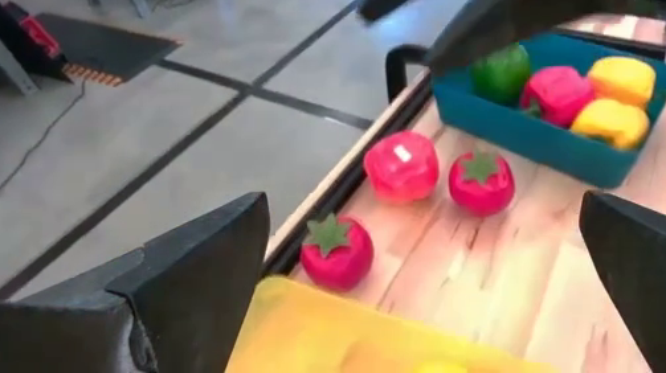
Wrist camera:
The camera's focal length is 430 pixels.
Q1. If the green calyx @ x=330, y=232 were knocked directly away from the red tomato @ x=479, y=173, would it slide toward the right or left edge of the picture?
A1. left

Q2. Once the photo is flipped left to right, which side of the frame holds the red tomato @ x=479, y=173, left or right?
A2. left

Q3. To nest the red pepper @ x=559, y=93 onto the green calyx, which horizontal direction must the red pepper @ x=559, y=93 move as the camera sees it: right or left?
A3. left

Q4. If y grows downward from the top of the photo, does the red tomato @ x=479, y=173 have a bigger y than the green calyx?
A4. no

